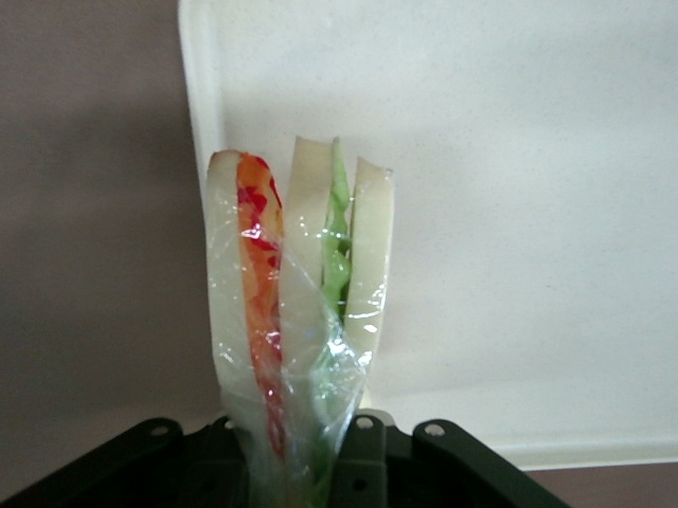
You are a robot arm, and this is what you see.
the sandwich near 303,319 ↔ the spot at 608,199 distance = 6 in
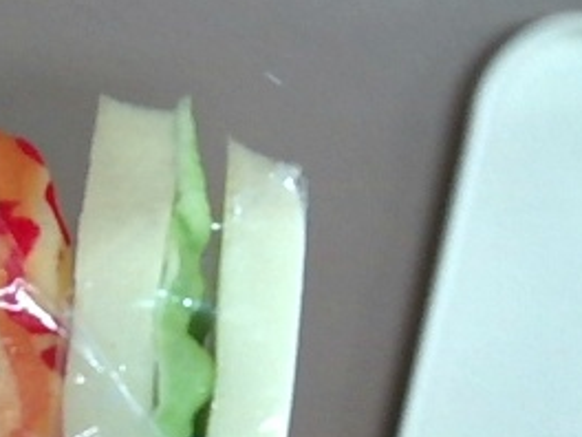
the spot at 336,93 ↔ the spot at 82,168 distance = 4 in
